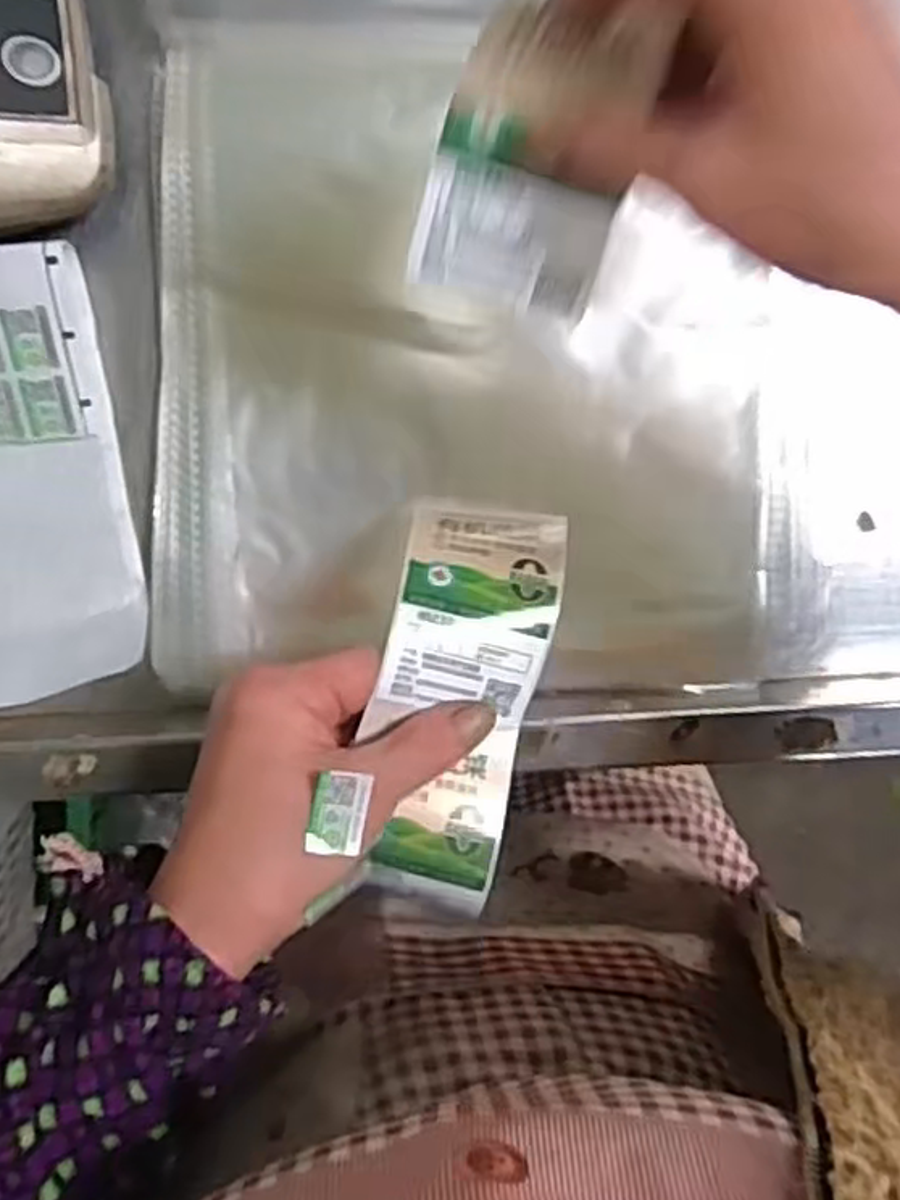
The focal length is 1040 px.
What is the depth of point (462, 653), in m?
0.359
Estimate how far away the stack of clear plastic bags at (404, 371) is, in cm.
42.9
